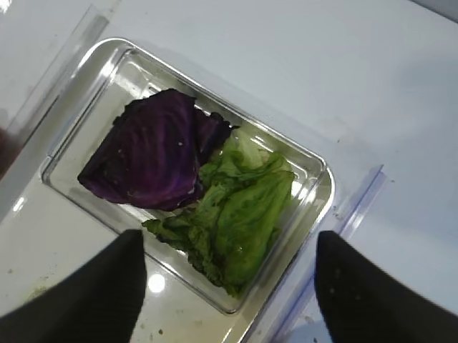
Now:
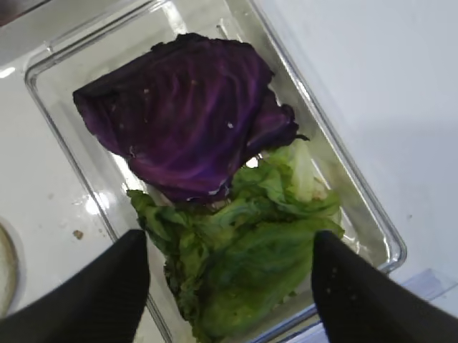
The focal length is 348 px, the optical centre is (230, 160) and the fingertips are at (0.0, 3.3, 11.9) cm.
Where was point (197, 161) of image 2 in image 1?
[170, 176]
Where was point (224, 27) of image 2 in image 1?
[154, 85]
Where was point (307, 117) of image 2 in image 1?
[231, 114]
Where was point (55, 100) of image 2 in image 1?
[69, 188]
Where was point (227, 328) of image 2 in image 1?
[243, 274]
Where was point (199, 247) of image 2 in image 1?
[201, 232]
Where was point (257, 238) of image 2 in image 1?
[233, 205]
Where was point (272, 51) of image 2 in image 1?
[187, 85]
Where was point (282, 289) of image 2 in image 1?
[266, 229]
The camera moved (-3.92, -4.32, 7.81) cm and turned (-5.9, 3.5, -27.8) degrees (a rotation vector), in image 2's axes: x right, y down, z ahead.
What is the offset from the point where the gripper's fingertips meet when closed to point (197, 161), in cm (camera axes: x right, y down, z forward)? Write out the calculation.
Match in image 1: (170, 176)
Lens distortion: small
Without the rotation = (170, 176) rotated by (5.9, -3.5, 27.8) degrees = (156, 106)
Parallax in y = 106 - 161 = -55 px
Pixels from centre = 106 - 160 = -54 px
Depth = (focal length × move down - pixels from centre × move ahead) / parallax = (348 × (-4.32) - (-54) × 7.81) / (-55) = (-1503.36 - (-421.74)) / (-55) = -1081.62 / (-55) = 19.7 cm
Right of the camera = (x - centre x) × depth / focal length = (197 - 230) × 19.7 / 348 = -1.9 cm
Down from the camera = (y - centre y) × depth / focal length = (161 - 160) × 19.7 / 348 = 0.1 cm
From the fingertips = (right, down, depth) - fingertips = (-1.9, 0.1, 19.7) - (0.0, 3.3, 11.9) = (-1.9, -3.2, 7.8) cm
Between the fingers? no
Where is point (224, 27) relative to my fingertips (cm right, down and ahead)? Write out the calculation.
Match in image 1: (154, 85)
Lens distortion: small
Without the rotation = (154, 85) rotated by (5.9, -3.5, 27.8) degrees = (184, 13)
Parallax in x = 184 - 224 = -40 px
Pixels from centre = 184 - 230 = -46 px
Depth = (focal length × move right - pixels from centre × move ahead) / parallax = (348 × (-3.92) - (-46) × 7.81) / (-40) = (-1364.16 - (-359.26)) / (-40) = -1004.9 / (-40) = 25.1 cm
Right of the camera = (x - centre x) × depth / focal length = (224 - 230) × 25.1 / 348 = -0.4 cm
Down from the camera = (y - centre y) × depth / focal length = (27 - 160) × 25.1 / 348 = -9.6 cm
From the fingertips = (right, down, depth) - fingertips = (-0.4, -9.6, 25.1) - (0.0, 3.3, 11.9) = (-0.4, -12.9, 13.2) cm
Between the fingers? no
